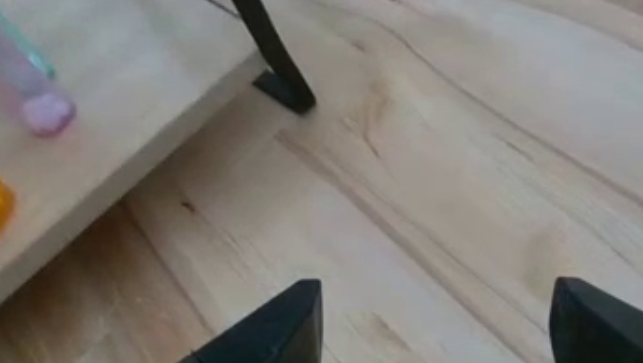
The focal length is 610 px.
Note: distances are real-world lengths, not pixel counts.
What distance separates point <509, 259> from point <98, 30>?
245 mm.
Depth estimate for point <501, 165>, please.
241 mm.
please estimate depth for point <572, 307>
91 mm.
Which has more distance from the camera: point <98, 30> or point <460, 47>?
Point <98, 30>.
